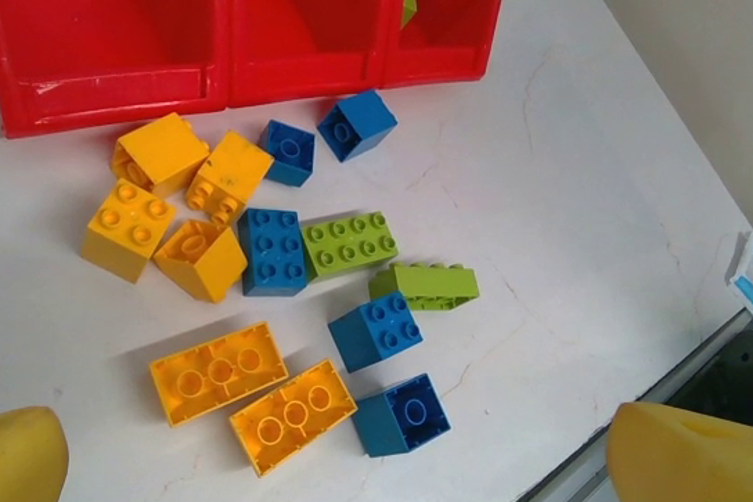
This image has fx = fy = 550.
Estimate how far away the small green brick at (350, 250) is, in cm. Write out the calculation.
True size ~ 3.1 cm
Edge pixels: (344, 219), (354, 268)
Size in the image = sqrt((354 - 344)**2 + (268 - 219)**2) = 50 px
Distance from the camera = focal length * true size / size in the image = 550 * 3.1 / 50 = 34.1 cm
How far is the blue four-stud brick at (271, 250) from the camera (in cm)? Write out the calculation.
True size ~ 4.8 cm
Edge pixels: (268, 210), (276, 295)
Size in the image = sqrt((276 - 268)**2 + (295 - 210)**2) = 85 px
Distance from the camera = focal length * true size / size in the image = 550 * 4.8 / 85 = 31.1 cm
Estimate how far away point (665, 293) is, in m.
0.500
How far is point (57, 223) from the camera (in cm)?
27.8
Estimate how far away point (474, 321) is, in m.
0.378
